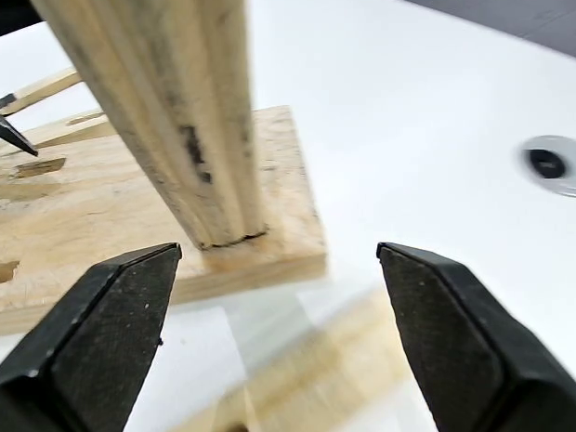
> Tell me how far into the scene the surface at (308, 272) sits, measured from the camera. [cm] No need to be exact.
16
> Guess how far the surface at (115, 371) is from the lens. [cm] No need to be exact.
6
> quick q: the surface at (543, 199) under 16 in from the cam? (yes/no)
yes
